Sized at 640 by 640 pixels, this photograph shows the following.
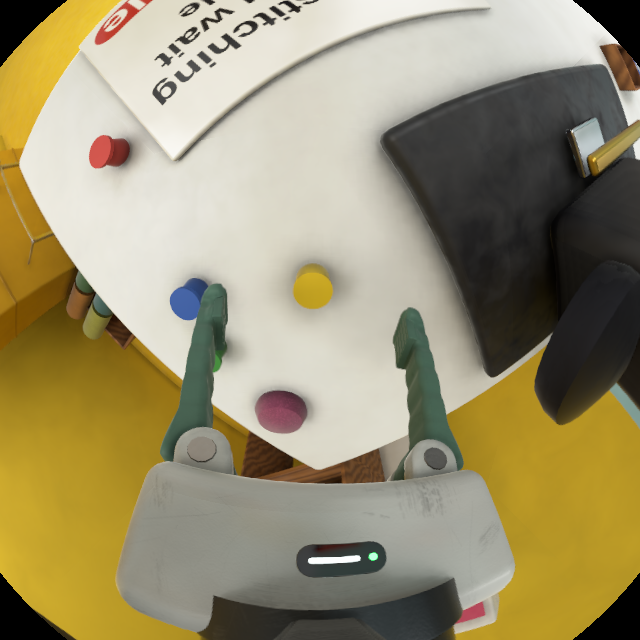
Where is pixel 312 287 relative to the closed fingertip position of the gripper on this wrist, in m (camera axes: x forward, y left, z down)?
(0.029, 0.002, -0.023)

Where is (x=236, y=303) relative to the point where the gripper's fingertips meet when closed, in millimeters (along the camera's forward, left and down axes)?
(71, 83, -13)

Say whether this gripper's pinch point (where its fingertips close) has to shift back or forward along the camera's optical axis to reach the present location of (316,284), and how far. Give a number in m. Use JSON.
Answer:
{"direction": "forward", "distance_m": 0.027}

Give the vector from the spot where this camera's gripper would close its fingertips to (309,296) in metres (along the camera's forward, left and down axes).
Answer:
(0.033, 0.005, -0.016)

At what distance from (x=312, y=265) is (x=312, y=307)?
40mm

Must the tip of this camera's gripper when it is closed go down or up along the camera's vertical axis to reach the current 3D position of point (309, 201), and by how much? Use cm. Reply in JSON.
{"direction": "up", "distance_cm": 10.1}

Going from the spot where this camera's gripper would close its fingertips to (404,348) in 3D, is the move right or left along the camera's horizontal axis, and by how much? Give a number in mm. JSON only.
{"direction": "right", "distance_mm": 57}

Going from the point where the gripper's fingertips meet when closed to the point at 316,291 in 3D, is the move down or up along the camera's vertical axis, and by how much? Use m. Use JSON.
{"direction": "up", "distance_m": 0.020}

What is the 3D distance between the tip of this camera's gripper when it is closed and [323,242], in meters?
0.080

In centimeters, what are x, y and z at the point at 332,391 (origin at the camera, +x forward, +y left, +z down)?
(31.4, -1.6, 9.4)

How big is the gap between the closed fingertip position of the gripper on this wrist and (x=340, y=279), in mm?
75

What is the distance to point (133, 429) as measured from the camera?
897 mm

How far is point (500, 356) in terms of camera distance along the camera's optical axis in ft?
0.856

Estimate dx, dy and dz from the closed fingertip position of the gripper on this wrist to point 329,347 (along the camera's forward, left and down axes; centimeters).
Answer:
(10.2, -1.5, 3.6)

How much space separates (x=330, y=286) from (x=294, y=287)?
30 millimetres

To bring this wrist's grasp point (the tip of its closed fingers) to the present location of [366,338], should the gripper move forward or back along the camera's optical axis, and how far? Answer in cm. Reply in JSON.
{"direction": "forward", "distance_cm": 9.7}

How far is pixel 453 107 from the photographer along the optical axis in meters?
0.129

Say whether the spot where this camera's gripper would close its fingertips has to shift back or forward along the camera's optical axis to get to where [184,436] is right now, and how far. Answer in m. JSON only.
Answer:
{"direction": "back", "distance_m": 0.114}

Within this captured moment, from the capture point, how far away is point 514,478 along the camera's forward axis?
756mm

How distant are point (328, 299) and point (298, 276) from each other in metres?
0.032
